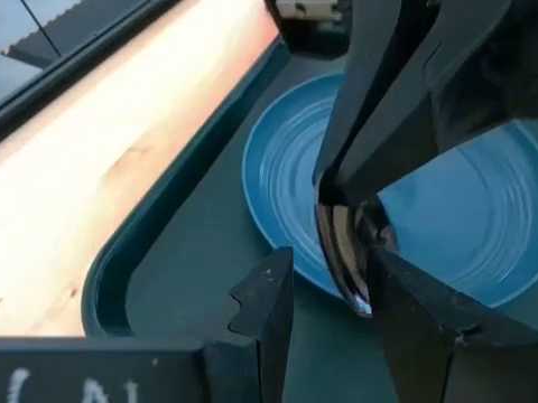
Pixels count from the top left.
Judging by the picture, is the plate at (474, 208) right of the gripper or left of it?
Right.
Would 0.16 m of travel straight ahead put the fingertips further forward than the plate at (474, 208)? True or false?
False.
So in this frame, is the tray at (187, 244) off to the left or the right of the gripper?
Left.
